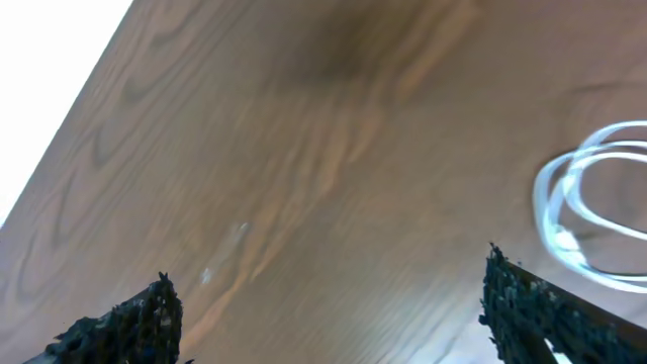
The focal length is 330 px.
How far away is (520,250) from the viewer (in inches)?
9.83

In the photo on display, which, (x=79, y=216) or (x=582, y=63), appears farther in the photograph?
(x=79, y=216)

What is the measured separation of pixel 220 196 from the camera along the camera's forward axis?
34.8 centimetres

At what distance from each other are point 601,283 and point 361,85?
238 mm

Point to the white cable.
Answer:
[565, 240]

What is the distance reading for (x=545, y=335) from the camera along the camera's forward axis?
0.06 meters

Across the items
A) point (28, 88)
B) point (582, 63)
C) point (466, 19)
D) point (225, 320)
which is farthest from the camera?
point (28, 88)

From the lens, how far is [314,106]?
31.3cm

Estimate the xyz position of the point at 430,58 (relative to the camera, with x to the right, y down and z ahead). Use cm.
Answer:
(9.3, -10.4, 27.8)

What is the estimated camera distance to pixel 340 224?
0.30 meters

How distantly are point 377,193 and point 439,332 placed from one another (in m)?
0.12

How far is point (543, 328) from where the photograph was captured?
66 mm

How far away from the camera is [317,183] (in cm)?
31.0

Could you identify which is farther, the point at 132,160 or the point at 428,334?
the point at 132,160

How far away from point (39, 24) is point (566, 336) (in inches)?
19.88

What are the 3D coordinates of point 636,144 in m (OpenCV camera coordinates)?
(0.220, -0.025, 0.227)

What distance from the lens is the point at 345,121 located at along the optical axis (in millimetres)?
302

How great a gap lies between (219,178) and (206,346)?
0.18 meters
